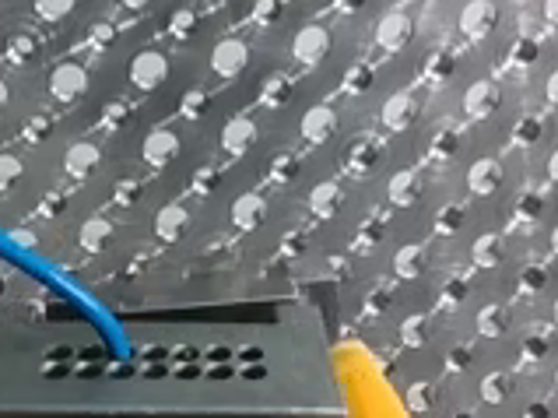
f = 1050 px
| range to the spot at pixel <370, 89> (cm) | 26.6 |
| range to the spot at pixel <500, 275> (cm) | 28.6 |
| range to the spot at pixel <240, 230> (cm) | 27.3 |
